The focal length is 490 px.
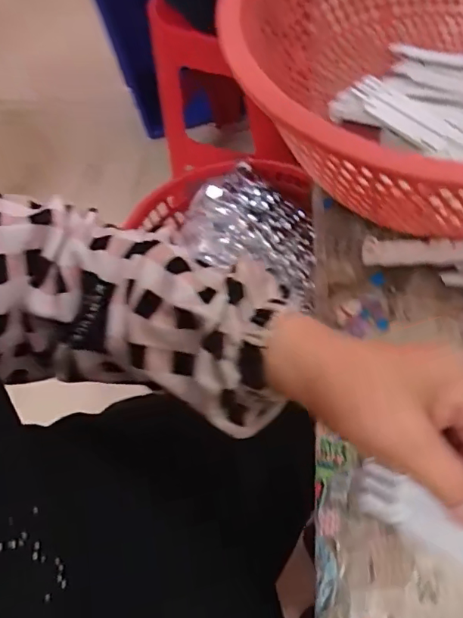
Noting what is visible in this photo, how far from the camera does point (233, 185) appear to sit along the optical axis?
105.6cm

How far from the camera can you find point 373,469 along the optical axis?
0.26m

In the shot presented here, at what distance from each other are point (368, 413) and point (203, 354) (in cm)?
8.9

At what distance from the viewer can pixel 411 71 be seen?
20.07 inches

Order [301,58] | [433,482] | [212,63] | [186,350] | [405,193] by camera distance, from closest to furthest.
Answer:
[433,482]
[186,350]
[405,193]
[301,58]
[212,63]

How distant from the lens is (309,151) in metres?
0.37

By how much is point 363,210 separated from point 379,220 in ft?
0.06

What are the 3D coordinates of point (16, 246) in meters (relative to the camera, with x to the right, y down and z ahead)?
(-0.107, -0.032, 0.297)

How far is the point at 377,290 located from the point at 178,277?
0.20m

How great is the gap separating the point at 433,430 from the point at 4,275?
234 mm

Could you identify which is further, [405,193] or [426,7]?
[426,7]

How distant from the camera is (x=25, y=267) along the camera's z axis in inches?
11.99

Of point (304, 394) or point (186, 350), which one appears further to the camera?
point (186, 350)

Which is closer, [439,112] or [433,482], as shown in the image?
[433,482]

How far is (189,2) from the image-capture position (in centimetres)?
103.7

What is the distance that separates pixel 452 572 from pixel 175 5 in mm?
1142

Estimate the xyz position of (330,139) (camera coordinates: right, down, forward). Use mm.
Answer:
(66, -107, 310)

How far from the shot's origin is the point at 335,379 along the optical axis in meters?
0.23

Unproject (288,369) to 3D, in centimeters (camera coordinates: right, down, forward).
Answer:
(3.0, 3.0, 24.2)

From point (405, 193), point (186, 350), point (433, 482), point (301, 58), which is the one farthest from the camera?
point (301, 58)

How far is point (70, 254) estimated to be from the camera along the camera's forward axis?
0.30 m

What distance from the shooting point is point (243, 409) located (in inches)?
11.05

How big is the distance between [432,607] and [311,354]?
7.41 inches
